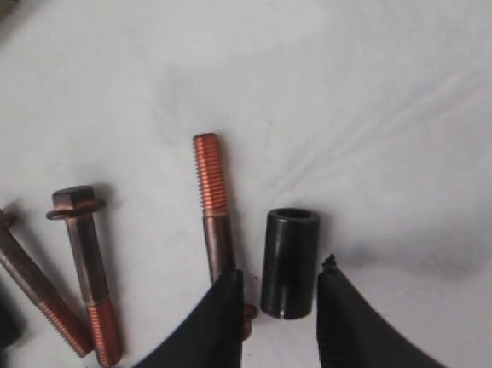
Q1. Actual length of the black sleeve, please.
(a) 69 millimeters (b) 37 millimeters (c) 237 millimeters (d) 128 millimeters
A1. (b) 37 millimeters

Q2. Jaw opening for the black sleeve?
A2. 18 millimeters

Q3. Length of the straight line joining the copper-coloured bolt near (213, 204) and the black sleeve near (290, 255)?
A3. 34 millimeters

